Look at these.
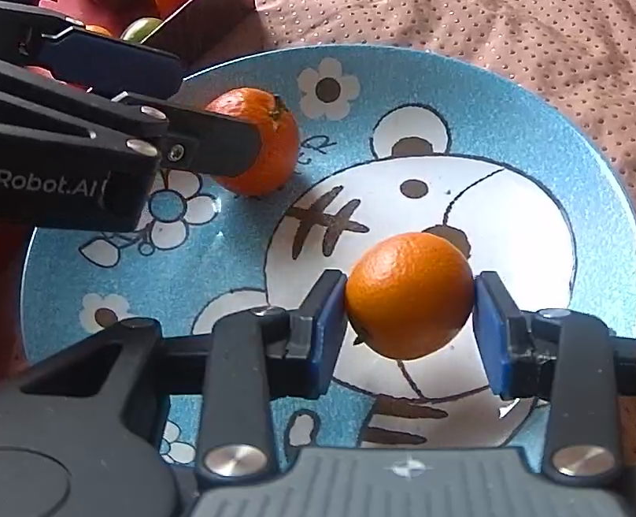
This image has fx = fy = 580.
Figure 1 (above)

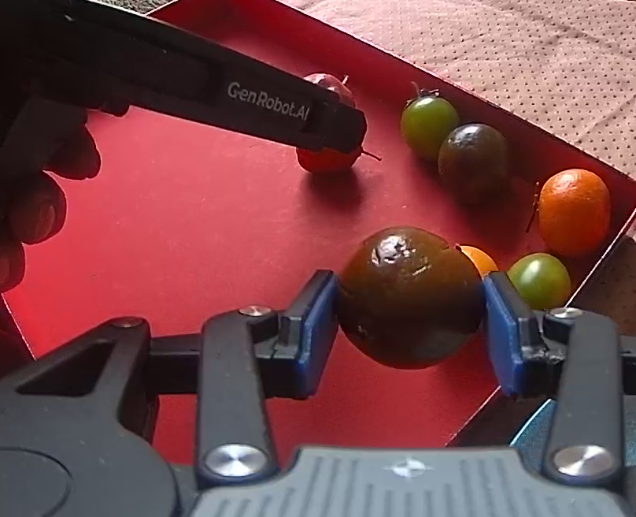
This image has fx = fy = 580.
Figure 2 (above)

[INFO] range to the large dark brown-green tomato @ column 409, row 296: 0.13 meters
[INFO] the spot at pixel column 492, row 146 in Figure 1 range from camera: 0.22 meters
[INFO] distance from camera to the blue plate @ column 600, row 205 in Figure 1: 0.18 meters
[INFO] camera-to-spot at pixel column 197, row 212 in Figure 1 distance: 0.23 meters
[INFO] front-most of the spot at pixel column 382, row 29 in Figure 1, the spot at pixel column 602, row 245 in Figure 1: the spot at pixel column 602, row 245 in Figure 1
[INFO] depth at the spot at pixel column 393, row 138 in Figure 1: 0.24 meters
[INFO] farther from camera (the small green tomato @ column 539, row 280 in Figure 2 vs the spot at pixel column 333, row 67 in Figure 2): the spot at pixel column 333, row 67 in Figure 2
